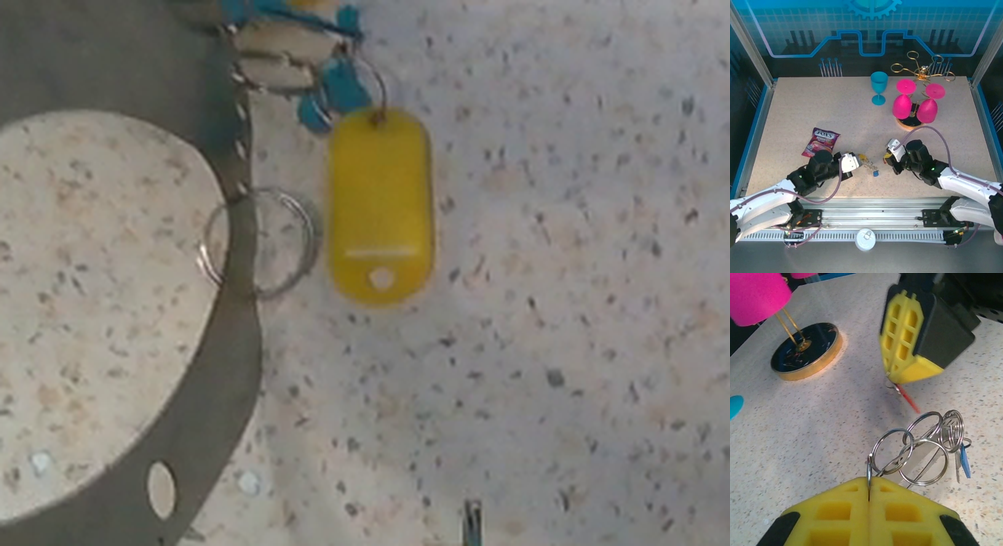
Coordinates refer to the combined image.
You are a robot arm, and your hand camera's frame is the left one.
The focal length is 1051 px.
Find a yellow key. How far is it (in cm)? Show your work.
Location: (378, 203)
Edge pixels: (325, 208), (431, 208)
Size in pixels = 431 − 325 = 106 px
Physical size ≈ 2.3 cm
Distance from the camera = focal length × physical size / size in pixels = 1051 × 2.3 / 106 = 22.8 cm
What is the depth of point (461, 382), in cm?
20.8
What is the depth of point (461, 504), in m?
0.20
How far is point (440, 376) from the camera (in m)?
0.21
